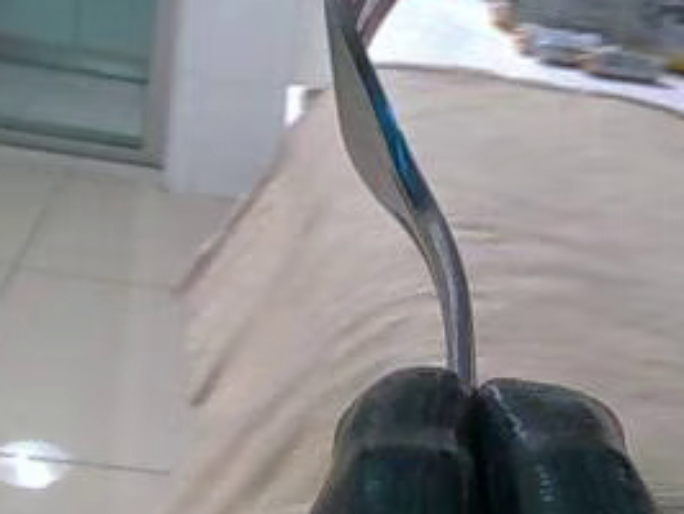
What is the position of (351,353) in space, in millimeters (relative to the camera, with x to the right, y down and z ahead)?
(2, 24, 258)

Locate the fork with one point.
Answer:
(366, 122)

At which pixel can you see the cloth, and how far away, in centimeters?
(633,345), 24.8 centimeters

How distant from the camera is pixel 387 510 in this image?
0.069 metres

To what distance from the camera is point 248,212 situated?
0.492m

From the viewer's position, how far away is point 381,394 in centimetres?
9.1

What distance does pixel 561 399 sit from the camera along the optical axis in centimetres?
8.5

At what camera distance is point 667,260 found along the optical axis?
308 millimetres

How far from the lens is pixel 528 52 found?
0.553m

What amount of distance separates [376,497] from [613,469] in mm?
17

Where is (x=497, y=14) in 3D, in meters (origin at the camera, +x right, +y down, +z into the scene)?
(0.090, -0.140, 0.605)

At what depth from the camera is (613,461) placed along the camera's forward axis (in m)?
0.075

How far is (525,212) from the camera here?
0.321 meters
